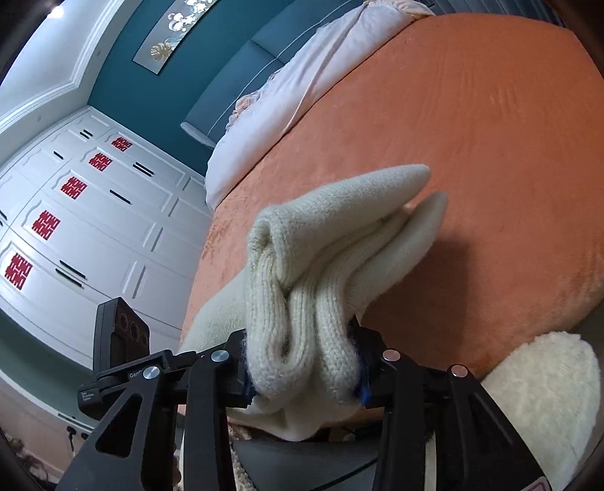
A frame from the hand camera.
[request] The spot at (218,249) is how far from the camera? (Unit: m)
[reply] About 0.818 m from the camera.
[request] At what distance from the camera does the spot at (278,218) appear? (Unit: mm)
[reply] Close to 90 mm.
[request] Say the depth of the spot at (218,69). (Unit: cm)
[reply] 134.1 cm or so.
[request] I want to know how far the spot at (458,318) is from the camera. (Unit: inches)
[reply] It's roughly 7.0 in from the lens.
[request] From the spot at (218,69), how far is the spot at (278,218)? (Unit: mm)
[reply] I'd say 2050 mm.
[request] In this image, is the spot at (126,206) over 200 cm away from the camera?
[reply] No.
